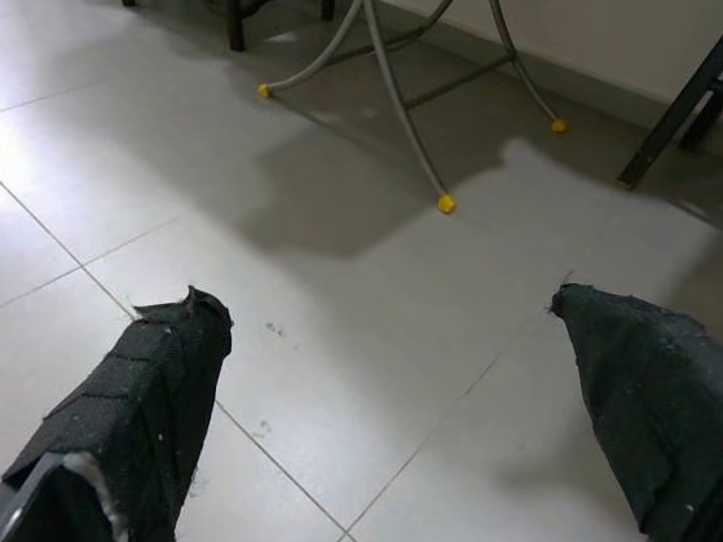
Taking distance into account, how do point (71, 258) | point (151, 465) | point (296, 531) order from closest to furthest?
point (151, 465) < point (296, 531) < point (71, 258)

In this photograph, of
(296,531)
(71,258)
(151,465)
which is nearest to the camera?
(151,465)

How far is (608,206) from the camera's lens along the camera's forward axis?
1.048 m

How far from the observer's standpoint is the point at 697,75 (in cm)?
94.1

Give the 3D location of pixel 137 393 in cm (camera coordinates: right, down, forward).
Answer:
(-2.8, 1.6, 6.7)

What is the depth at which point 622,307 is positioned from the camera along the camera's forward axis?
0.287 feet

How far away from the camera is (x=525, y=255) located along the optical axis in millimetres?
921

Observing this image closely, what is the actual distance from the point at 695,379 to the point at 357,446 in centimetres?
62.3

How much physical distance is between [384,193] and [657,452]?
3.160ft

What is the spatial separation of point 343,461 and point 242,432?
0.425 feet

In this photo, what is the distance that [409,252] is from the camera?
2.966ft

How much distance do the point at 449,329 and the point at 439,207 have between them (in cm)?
28.9

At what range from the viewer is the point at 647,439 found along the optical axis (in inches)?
3.05

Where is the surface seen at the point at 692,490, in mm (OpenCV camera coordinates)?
(43, 28, 68)

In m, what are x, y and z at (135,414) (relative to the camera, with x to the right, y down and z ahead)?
(-0.028, 0.018, 0.066)

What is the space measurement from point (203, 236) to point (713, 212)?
99.7cm

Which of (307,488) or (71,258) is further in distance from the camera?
(71,258)

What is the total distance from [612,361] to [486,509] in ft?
1.949

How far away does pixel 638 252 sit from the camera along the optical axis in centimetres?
94.8

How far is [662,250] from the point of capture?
95.9cm

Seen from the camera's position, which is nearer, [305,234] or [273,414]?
[273,414]

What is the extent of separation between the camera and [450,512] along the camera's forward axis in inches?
23.84

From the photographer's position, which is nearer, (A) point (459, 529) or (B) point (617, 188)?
(A) point (459, 529)
